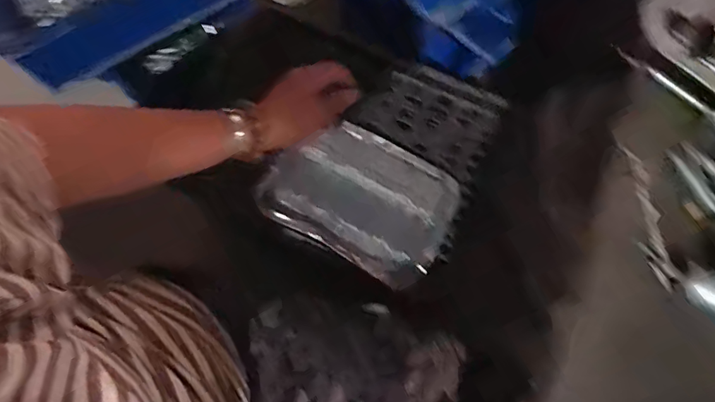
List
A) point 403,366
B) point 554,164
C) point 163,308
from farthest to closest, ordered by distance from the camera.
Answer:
point 554,164, point 403,366, point 163,308

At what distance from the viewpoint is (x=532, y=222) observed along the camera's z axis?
0.721 m

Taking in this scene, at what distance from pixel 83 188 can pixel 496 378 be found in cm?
44.4

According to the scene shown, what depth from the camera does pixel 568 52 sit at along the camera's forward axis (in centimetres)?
100.0

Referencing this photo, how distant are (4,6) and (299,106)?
2.381ft

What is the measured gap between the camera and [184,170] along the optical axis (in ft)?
1.567

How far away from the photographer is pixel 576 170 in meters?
0.693

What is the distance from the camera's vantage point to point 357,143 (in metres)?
0.710

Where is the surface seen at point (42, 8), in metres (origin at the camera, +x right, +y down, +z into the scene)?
(-0.581, -0.355, 0.883)

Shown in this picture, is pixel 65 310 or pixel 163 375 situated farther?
pixel 163 375

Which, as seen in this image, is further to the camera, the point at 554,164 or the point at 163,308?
the point at 554,164

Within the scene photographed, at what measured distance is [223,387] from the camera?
433 mm

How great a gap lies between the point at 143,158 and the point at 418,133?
42.3cm

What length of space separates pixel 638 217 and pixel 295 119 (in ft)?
1.078

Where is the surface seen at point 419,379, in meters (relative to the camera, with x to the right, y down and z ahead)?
(0.060, 0.174, 0.463)

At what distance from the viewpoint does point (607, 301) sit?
328 mm

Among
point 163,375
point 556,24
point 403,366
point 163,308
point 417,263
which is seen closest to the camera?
point 163,375

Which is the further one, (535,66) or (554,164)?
(535,66)

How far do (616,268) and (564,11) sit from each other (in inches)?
32.11

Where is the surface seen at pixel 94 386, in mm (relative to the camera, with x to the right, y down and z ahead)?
(-144, 102, 262)

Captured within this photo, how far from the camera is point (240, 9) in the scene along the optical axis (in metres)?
0.923

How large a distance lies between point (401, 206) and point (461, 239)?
0.137m

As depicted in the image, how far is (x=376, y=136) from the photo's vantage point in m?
0.714
